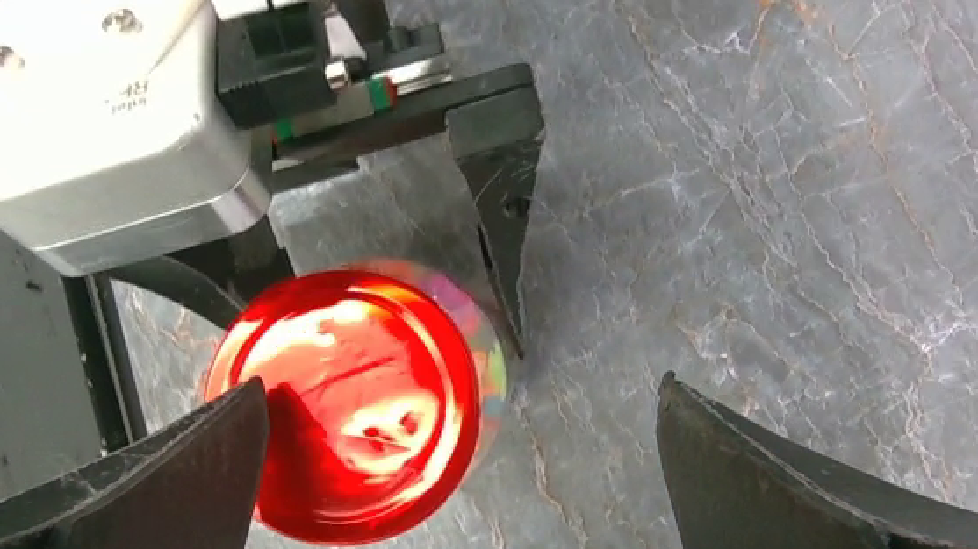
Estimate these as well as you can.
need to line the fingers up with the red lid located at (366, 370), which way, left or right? With the gripper as reference, the red lid located at (366, 370) sits to the left.
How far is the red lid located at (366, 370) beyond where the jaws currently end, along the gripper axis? Ignoring sideways offset, the red lid located at (366, 370) is ahead of the fingertips along the gripper's axis by 0.9 cm.
